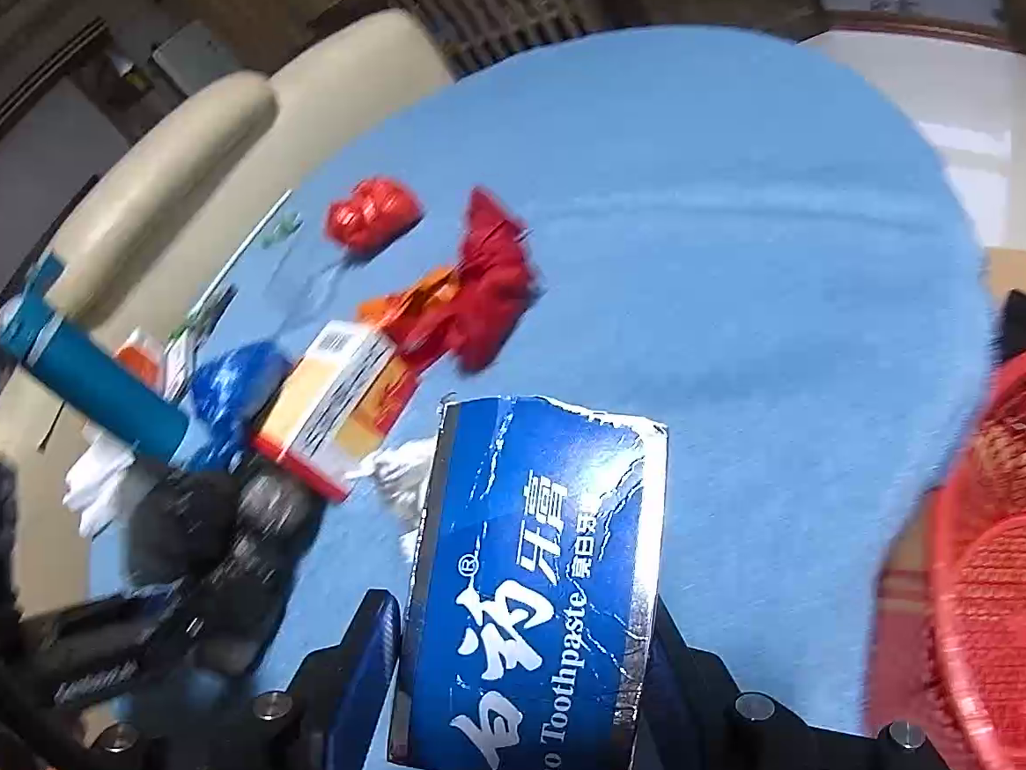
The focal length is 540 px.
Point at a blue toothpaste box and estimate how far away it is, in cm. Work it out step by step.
Location: (534, 586)
Edge pixels: (414, 574), (653, 612)
Size in pixels = √((653 - 414)² + (612 - 574)²) = 242 px
Physical size ≈ 4.6 cm
Depth = focal length · physical size / size in pixels = 540 · 4.6 / 242 = 10.3 cm
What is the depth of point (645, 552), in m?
0.099
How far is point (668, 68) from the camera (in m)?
0.396
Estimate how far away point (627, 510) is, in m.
0.100
